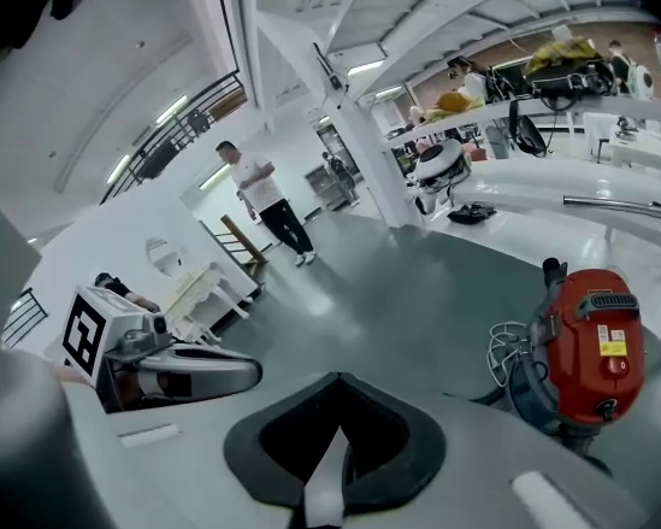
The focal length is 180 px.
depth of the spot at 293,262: 270 centimeters
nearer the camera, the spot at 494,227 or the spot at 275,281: The spot at 494,227
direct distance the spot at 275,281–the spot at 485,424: 261 centimeters
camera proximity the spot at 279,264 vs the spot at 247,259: The spot at 279,264
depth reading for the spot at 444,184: 97 centimeters
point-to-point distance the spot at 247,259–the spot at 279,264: 123 centimeters
